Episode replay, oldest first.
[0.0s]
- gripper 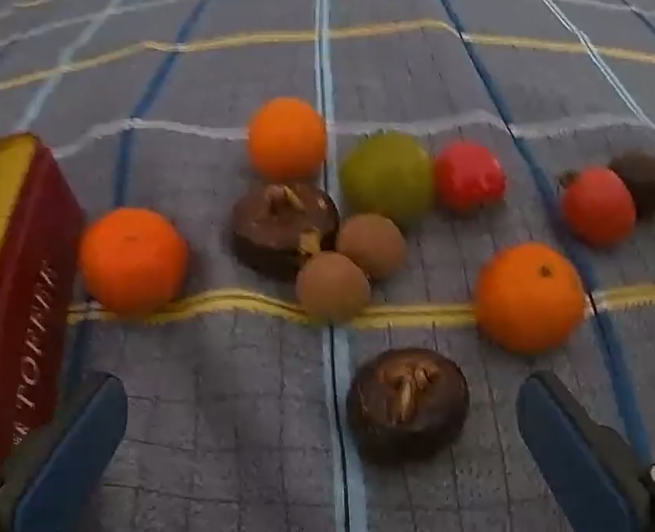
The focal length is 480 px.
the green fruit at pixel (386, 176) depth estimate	17.7 cm
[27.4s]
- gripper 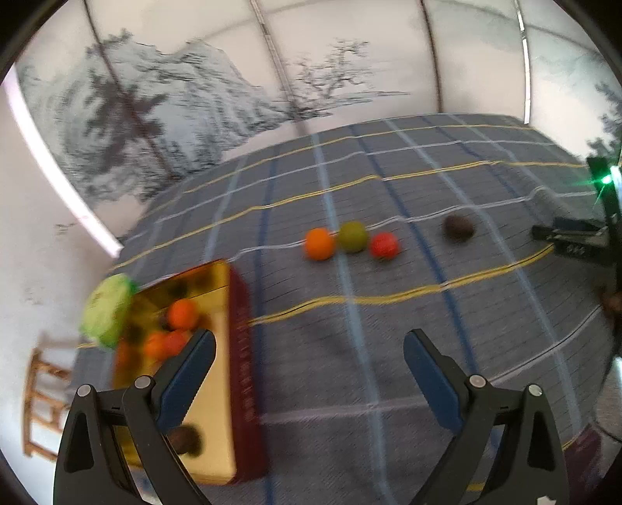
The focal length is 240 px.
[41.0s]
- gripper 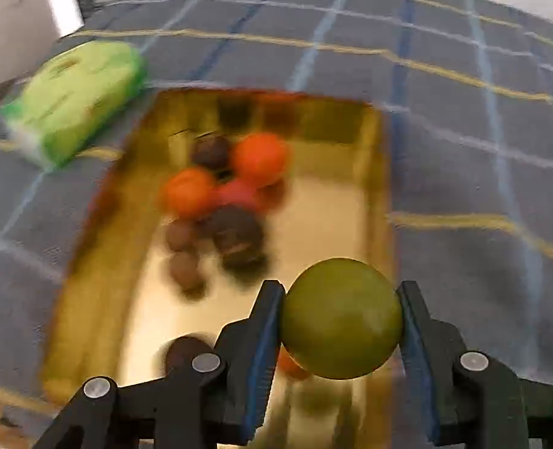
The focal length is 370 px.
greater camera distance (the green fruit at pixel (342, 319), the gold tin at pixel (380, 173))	The gold tin
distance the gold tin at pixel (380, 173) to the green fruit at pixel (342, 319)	16.1 cm
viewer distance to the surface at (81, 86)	28.6 cm
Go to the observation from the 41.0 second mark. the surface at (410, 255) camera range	24.2 cm
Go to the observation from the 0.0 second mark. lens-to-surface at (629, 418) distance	13.7 cm
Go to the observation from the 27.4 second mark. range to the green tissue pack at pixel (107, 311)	28.3 cm
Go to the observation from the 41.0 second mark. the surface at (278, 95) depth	26.8 cm
